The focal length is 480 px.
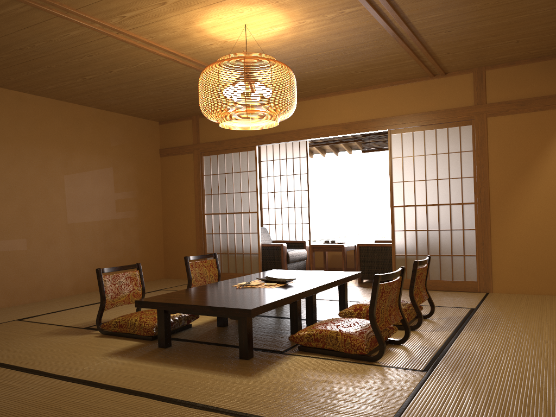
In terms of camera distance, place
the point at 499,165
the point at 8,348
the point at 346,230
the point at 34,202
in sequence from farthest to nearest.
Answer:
the point at 346,230, the point at 34,202, the point at 499,165, the point at 8,348

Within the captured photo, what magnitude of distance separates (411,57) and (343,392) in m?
3.65

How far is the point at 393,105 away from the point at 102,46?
131 inches

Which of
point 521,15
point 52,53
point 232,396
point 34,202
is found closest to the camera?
point 232,396

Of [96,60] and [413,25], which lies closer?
[413,25]

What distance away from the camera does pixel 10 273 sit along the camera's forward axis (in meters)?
5.51

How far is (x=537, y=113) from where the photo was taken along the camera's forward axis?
5.07m

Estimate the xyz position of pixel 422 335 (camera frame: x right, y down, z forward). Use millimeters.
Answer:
(1079, 878, 3590)

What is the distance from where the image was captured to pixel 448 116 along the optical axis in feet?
18.0

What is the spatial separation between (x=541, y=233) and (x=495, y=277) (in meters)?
0.66

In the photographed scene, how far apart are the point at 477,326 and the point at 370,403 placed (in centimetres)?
185

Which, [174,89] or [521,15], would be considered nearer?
[521,15]

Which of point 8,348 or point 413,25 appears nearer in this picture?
point 8,348

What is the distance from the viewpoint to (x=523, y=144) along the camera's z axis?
514cm

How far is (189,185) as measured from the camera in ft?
24.3

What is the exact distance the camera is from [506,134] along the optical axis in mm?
5218

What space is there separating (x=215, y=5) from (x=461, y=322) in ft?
10.3

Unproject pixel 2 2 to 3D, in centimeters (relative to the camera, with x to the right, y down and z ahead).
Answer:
(-194, -152, 340)

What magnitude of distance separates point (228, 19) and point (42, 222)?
3.61m

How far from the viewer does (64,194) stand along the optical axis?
6153 mm

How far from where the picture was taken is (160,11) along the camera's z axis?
3633 mm

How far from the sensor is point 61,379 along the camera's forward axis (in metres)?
2.86

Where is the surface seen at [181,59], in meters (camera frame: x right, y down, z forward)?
(-0.95, -1.56, 4.73)
